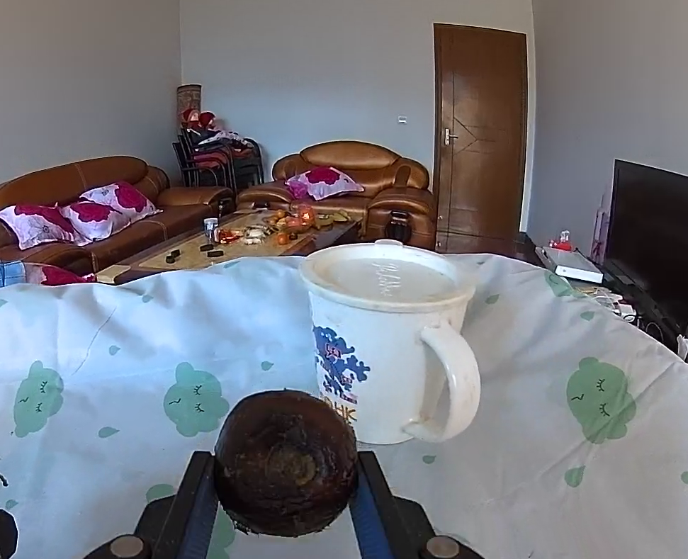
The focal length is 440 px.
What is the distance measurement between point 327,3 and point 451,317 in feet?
14.771

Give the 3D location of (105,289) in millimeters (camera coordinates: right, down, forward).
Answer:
(-193, 3, 318)

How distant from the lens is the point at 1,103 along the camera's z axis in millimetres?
2120

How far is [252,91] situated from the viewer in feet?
13.585

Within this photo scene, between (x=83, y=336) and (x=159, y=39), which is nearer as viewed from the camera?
(x=83, y=336)

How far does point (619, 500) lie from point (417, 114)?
4180mm

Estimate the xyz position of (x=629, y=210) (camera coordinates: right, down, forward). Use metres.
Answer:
(1.148, -0.323, 1.464)

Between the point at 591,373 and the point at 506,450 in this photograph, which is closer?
the point at 506,450

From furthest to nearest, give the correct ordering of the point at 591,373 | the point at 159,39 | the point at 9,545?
1. the point at 159,39
2. the point at 591,373
3. the point at 9,545

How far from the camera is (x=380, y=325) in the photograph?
21.2cm

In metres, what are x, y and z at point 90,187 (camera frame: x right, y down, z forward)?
(-1.763, -0.727, 2.695)

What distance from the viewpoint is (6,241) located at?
74.11 inches

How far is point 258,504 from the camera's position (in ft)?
0.314

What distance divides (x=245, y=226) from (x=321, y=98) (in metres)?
2.438

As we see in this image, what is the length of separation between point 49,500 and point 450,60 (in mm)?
4400

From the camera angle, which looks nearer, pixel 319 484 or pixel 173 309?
pixel 319 484

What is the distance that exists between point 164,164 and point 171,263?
2.894 metres

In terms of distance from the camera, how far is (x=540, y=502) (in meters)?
0.193

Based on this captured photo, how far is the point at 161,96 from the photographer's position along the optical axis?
391.8 centimetres

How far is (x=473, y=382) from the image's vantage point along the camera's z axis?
201 millimetres

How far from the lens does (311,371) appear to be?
30.8 centimetres

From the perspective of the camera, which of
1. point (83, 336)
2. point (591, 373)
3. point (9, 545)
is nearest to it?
point (9, 545)

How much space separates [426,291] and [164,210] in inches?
125.02
